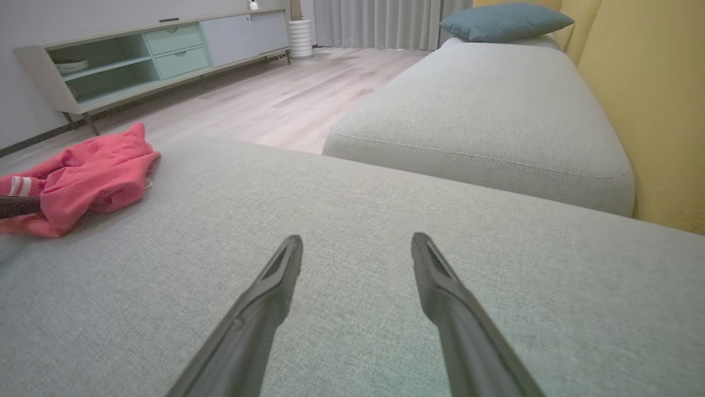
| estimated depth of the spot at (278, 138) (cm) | 138.8 |
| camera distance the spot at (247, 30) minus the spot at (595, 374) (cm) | 217.6 |
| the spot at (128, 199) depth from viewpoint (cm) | 30.1 |
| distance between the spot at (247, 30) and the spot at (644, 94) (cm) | 275.1 |
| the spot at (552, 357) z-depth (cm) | 15.4 |
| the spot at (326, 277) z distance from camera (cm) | 21.0 |
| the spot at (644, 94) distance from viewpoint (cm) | 47.8 |
